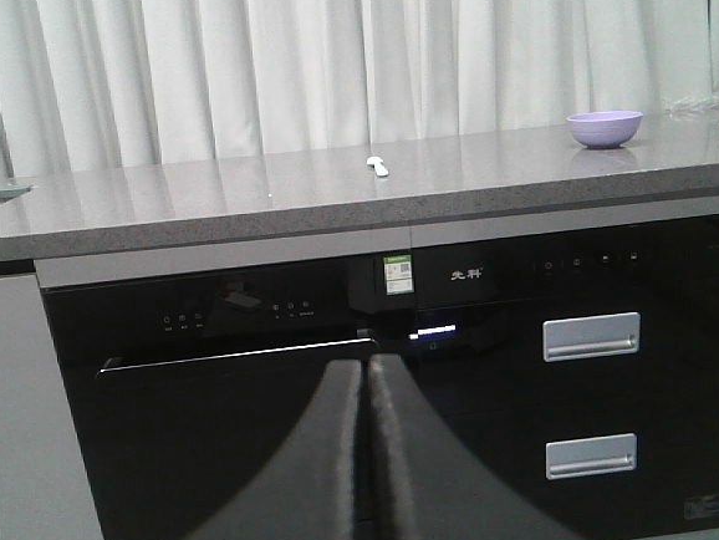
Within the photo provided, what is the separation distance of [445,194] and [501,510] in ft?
2.917

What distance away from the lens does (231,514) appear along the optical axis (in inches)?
2.74

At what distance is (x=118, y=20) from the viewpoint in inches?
56.72

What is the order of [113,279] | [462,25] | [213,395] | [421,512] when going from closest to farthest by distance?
[421,512], [113,279], [213,395], [462,25]

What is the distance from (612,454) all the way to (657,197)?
0.476m

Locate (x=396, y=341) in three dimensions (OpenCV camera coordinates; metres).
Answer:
(0.062, 0.119, 1.028)

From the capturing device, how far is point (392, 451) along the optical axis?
3.46 inches

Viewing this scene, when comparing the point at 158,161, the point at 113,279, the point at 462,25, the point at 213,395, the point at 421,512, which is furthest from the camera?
the point at 158,161

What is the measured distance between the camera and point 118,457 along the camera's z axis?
1.060 meters

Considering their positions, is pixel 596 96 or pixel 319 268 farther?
pixel 596 96

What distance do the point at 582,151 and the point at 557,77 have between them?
448 mm

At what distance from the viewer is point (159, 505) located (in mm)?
1098

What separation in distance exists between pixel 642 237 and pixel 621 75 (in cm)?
70.8

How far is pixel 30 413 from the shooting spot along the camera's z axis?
1023mm

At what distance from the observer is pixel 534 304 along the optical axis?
1020 millimetres

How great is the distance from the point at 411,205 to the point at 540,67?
778 millimetres

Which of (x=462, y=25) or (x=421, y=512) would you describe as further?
(x=462, y=25)

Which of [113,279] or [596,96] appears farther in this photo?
[596,96]

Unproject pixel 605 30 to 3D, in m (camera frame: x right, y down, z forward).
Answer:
(0.602, -0.588, 1.488)

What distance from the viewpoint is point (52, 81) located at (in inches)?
58.97

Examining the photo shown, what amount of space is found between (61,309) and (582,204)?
0.833 meters

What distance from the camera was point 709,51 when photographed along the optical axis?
1501mm

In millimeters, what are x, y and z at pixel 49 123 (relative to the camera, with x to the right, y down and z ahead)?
(-779, -368, 1538)
